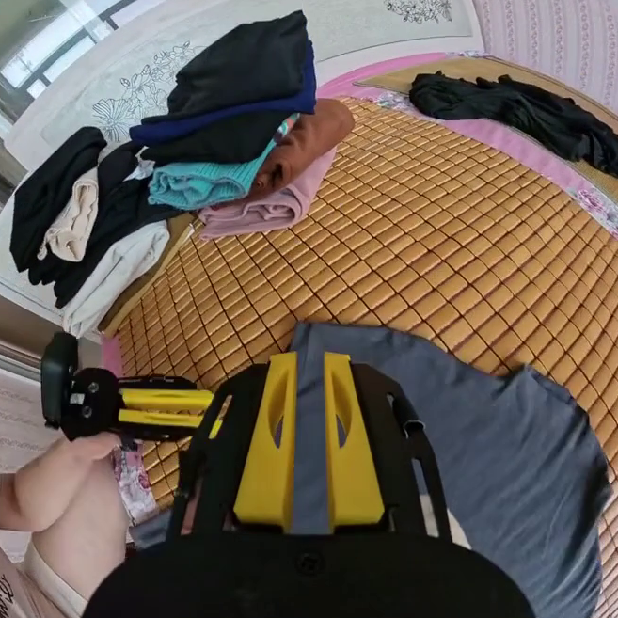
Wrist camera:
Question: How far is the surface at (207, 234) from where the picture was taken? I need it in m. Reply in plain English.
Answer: The surface at (207, 234) appears at a camera distance of 0.463m.

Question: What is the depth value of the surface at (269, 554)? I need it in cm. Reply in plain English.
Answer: The distance between the lens and the surface at (269, 554) is 3.7cm.

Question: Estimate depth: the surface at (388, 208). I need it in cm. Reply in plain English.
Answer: Relative to the camera, the surface at (388, 208) sits at a depth of 37.8cm.

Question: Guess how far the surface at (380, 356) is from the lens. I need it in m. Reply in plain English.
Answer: In this image, the depth of the surface at (380, 356) is roughly 0.272m.

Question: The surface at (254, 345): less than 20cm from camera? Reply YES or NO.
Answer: NO

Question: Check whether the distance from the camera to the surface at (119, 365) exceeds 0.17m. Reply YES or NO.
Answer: YES

